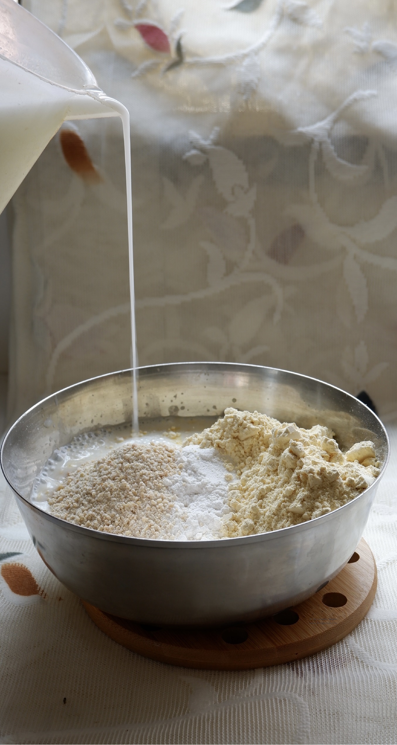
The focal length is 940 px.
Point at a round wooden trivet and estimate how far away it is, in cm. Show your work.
Pixel: (264, 632)
Opposite edges: (127, 648), (371, 601)
Size in pixels = sqrt((371 - 127)^2 + (648 - 601)^2) = 248 px
Physical size ≈ 15.0 cm
Depth = focal length * physical size / size in pixels = 940 * 15.0 / 248 = 56.9 cm
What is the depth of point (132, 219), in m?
0.835
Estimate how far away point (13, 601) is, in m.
0.609
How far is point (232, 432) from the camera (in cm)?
65.0
